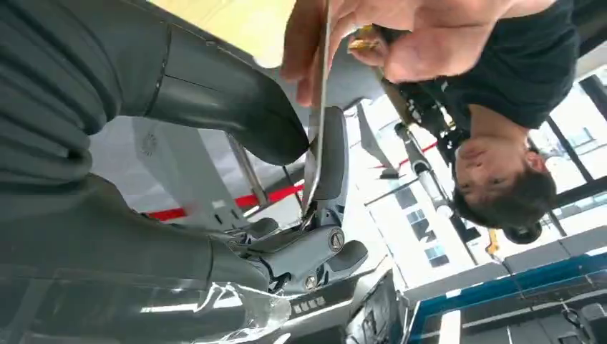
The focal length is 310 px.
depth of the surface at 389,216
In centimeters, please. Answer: 600.8 centimeters
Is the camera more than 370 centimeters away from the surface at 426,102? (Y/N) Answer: N
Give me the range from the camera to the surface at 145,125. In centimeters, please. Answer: 125.2 centimeters
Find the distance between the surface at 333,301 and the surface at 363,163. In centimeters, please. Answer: 267.8 centimeters
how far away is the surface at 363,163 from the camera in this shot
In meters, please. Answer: 6.257 meters
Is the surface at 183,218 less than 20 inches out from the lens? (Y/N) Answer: N
